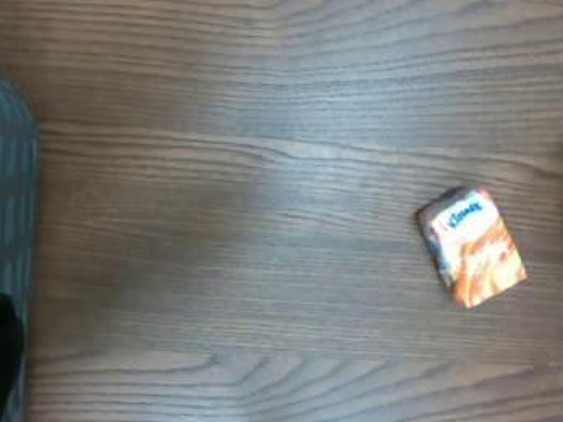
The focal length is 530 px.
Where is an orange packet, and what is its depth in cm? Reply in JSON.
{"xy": [474, 251], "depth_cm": 37.5}
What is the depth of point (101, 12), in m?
0.384
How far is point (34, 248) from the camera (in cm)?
37.9
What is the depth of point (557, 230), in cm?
41.3
